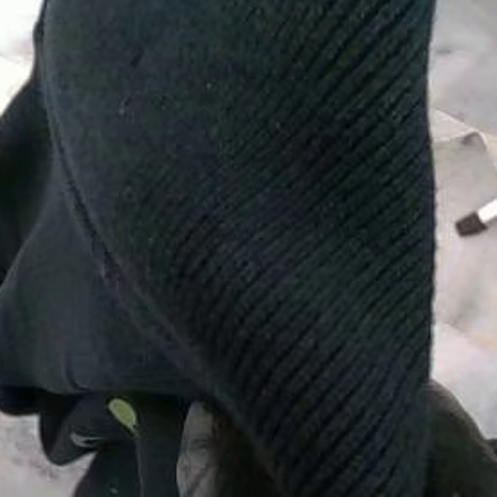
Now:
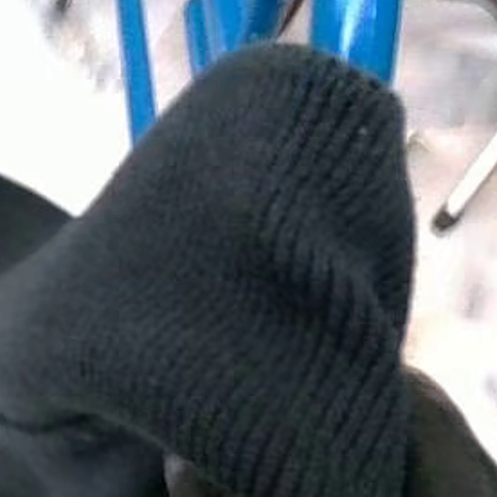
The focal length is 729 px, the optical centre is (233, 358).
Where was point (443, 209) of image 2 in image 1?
[475, 215]
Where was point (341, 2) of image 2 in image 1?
moved
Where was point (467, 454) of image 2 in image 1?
on the gripper
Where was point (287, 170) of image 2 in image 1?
moved
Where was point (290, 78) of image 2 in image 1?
moved
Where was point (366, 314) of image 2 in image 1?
on the gripper
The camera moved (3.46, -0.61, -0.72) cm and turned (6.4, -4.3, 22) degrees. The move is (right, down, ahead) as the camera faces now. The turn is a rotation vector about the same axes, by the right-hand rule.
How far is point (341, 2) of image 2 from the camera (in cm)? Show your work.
Same point in image 1: it moved, so can't triangulate
Depth ≈ 7.4 cm
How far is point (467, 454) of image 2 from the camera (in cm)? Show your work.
Same point in image 1: it moves with the camera, so can't triangulate
Depth ≈ 6.7 cm
